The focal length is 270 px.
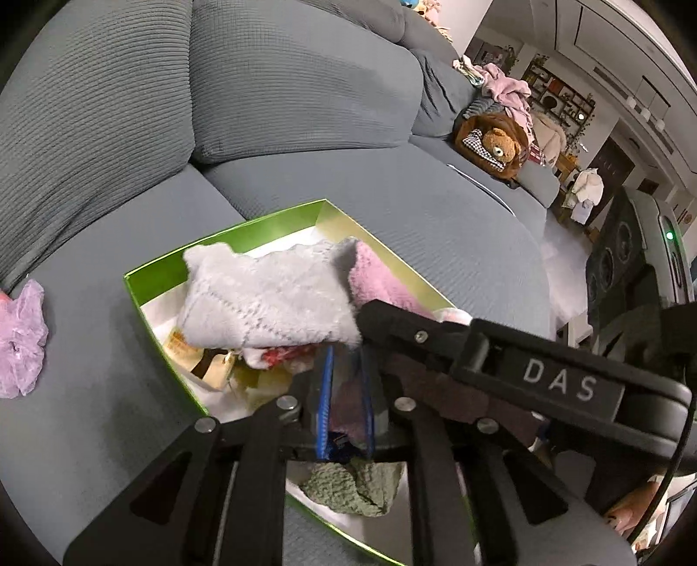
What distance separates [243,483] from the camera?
4.4 centimetres

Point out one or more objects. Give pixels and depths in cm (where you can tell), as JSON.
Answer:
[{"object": "lilac scrunchie", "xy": [20, 335]}, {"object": "brown teddy bear", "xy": [501, 146], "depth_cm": 82.8}, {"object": "grey knitted cloth", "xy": [266, 296], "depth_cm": 12.7}, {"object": "grey sofa", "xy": [392, 196], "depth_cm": 45.3}, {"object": "green knitted cloth", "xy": [353, 488], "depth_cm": 11.2}]

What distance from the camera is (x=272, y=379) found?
170mm

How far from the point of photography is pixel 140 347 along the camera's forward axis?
6.55 inches

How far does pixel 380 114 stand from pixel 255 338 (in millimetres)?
620

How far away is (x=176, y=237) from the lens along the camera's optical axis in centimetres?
24.9

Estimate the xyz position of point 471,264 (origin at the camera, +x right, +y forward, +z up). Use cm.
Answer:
(19.3, 39.1, 3.1)

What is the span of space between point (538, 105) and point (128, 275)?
4793mm

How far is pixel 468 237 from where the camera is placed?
0.452m

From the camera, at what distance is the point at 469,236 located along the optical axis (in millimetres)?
456

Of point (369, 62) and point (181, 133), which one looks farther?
point (369, 62)

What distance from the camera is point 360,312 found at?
12.2 centimetres

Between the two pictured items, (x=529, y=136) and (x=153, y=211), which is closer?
(x=153, y=211)

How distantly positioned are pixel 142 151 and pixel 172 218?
0.108m

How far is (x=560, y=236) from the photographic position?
2.544m

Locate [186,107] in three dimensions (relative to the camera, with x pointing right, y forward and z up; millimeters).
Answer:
(-229, 261, 249)

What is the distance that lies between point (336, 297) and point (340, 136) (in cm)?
48.8

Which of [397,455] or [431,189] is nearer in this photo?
[397,455]
